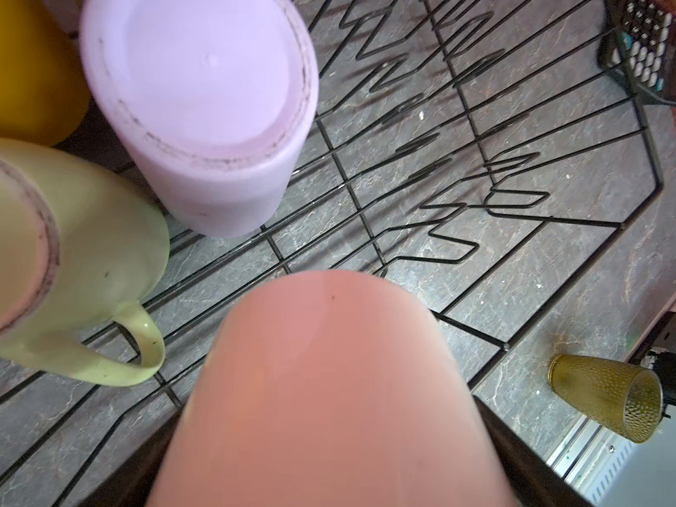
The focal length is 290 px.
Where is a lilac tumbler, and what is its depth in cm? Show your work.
Location: (201, 72)
Endpoints: (107, 118), (312, 118)
Size in pixels = 312 − 107 = 205 px
Actual size ≈ 5.4 cm
Depth = focal length × actual size ÷ size in pixels = 290 × 5.4 ÷ 205 = 7.6 cm
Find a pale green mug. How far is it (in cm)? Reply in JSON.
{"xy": [49, 240], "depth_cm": 9.0}
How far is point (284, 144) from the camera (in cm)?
8.6
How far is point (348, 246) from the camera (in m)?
0.257
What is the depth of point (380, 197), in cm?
26.3
